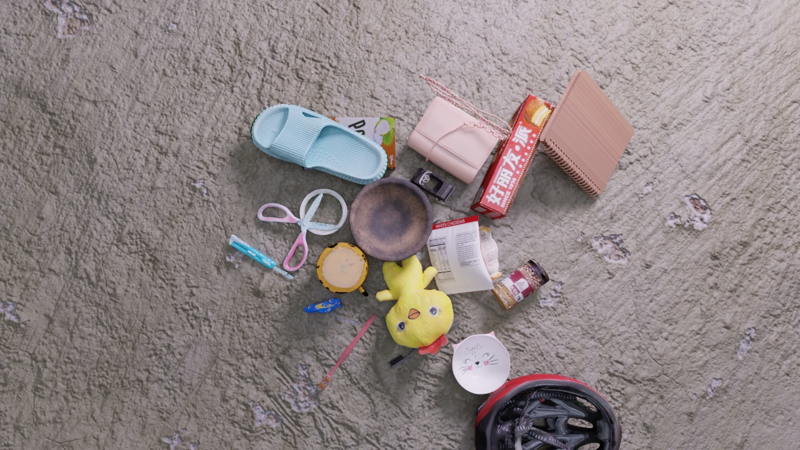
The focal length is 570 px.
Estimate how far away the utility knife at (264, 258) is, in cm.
114.4
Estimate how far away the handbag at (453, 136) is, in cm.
108.8
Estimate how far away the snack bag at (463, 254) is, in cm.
111.8
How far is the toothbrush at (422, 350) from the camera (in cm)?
115.1
